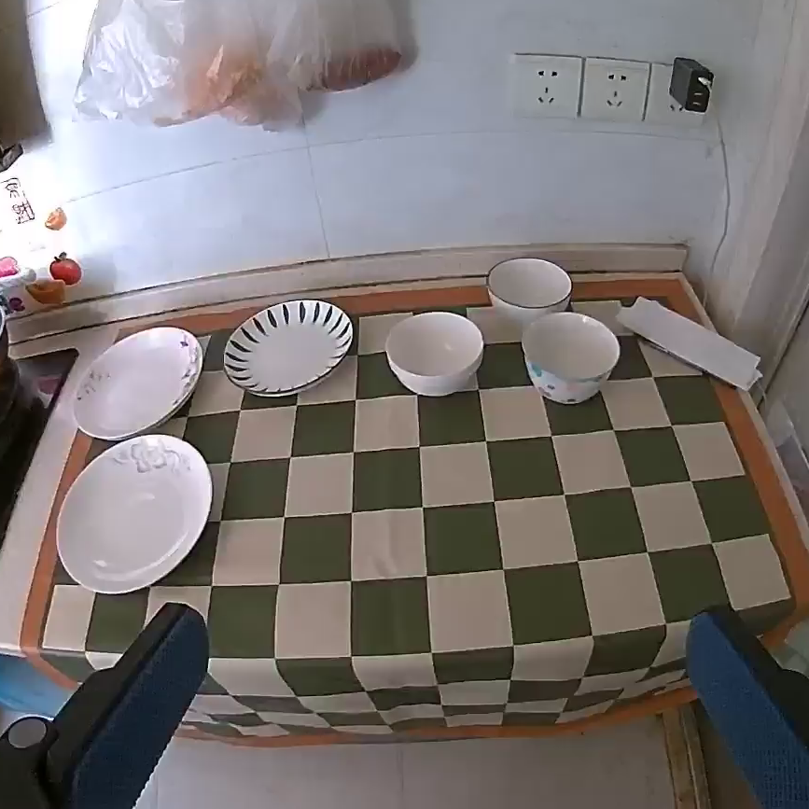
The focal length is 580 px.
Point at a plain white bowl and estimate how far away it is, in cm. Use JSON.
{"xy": [434, 353], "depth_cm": 72.2}
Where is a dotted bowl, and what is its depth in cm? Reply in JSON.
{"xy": [571, 355], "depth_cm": 69.8}
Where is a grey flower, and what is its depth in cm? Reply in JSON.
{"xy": [133, 513], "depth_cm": 60.9}
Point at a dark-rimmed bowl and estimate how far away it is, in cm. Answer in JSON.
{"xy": [529, 292], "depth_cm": 77.4}
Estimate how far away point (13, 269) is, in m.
0.74
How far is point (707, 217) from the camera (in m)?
0.79
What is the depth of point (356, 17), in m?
0.49
